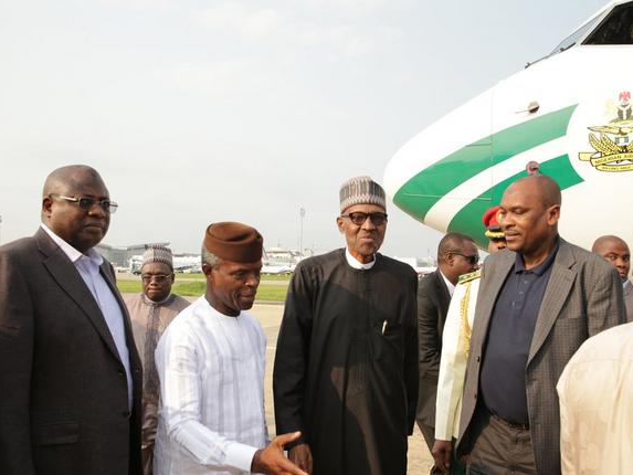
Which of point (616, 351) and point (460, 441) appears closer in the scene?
point (616, 351)

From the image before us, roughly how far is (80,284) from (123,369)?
0.42m

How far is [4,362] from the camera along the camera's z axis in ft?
7.67

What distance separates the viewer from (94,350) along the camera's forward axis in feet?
8.45

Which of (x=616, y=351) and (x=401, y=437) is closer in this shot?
(x=616, y=351)

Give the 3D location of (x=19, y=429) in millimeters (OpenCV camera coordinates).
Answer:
(-1147, 740, 2319)

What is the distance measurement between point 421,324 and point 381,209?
5.59 feet

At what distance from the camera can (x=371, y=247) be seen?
340 cm

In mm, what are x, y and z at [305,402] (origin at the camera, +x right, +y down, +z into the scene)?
(-61, 927, 3349)

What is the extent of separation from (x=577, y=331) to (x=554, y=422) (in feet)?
1.44

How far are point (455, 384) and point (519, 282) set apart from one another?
818 millimetres

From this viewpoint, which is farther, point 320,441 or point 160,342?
point 320,441

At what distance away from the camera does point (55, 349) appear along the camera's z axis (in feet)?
8.20

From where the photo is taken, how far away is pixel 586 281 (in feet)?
9.48

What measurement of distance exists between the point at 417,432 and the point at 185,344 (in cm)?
484

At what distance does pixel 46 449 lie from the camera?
95.4 inches

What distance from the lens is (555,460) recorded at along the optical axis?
275cm

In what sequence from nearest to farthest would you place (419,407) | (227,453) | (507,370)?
(227,453) → (507,370) → (419,407)

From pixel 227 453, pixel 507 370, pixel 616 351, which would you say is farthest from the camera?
pixel 507 370

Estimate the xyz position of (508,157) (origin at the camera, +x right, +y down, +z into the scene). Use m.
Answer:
(1.83, -0.76, 5.64)

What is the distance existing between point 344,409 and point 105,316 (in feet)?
4.43

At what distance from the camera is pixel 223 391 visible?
257 centimetres

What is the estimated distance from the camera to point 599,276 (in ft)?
9.33
